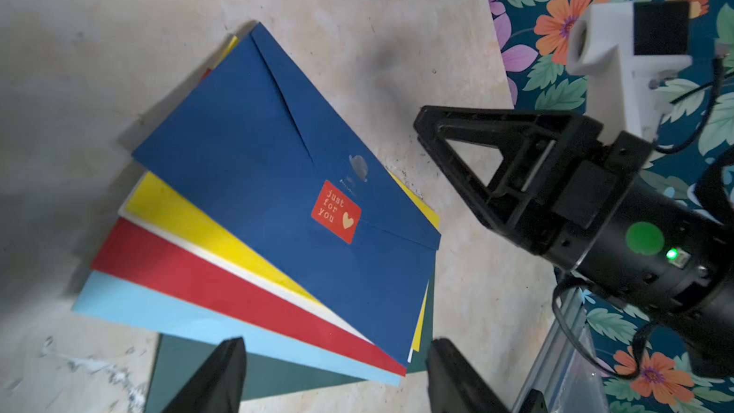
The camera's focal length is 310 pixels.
Side offset from my fingertips to the red sticker at column 335, row 212, in inches? Number only. Count right as positive.
-0.2
Sideways, where's the navy envelope at column 248, row 149 compared to the fingertips, in inches? Number only. Count right as positive.
-2.1
how far ahead of the gripper tips is the navy envelope at column 248, row 149 along its axis
Answer in inches. Number only.
4.0
How should the TCP move vertically in its camera image, up or down, to point straight at the navy envelope at column 248, row 149?
up
How far forward must the end effector still travel before its fingertips draw even with the red sticker at column 335, row 212, in inches? Number only.
4.6
